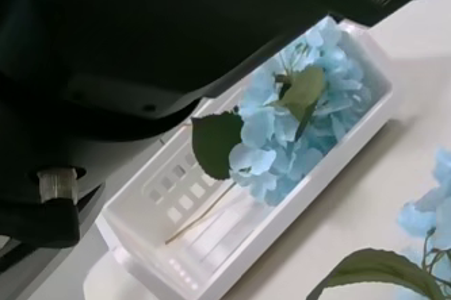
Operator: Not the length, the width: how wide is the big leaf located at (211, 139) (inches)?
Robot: 2.0in
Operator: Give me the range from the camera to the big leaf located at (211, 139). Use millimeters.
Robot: 630mm
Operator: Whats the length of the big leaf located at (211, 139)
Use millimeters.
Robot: 78mm
